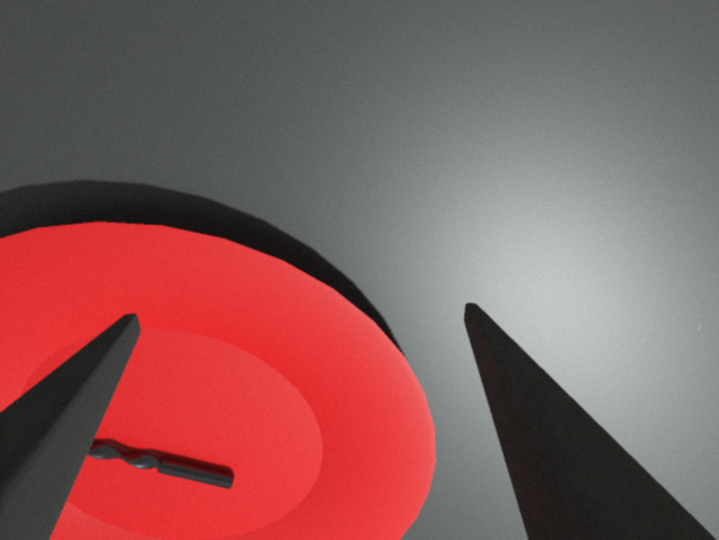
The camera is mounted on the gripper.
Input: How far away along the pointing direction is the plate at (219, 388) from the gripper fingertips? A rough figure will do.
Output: 80 mm
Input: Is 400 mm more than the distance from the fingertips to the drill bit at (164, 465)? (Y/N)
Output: Y
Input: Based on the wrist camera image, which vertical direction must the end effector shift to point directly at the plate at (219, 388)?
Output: down
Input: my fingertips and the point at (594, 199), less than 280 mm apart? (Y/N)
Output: Y
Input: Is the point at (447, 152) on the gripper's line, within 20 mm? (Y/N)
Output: N
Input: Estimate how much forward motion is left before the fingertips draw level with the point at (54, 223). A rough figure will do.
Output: 85 mm
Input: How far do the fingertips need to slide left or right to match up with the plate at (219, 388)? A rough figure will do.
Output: left by 45 mm
